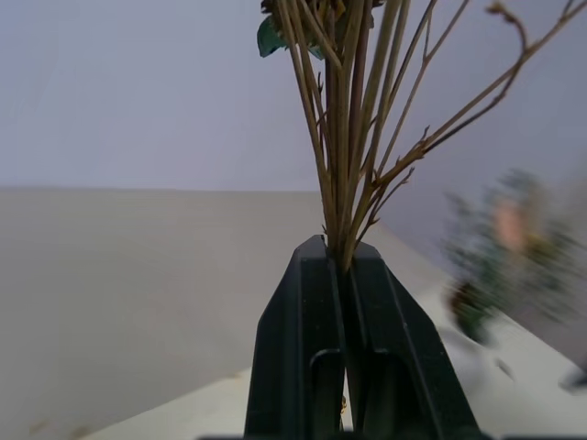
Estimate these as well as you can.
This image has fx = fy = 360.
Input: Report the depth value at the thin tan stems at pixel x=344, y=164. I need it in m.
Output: 0.076 m
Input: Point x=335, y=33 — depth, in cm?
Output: 7.7 cm
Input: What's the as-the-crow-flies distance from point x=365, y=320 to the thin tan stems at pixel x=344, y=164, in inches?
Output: 1.3 in
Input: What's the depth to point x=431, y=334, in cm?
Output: 6.6 cm
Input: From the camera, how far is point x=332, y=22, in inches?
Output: 3.0 in
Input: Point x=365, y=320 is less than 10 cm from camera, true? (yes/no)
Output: yes
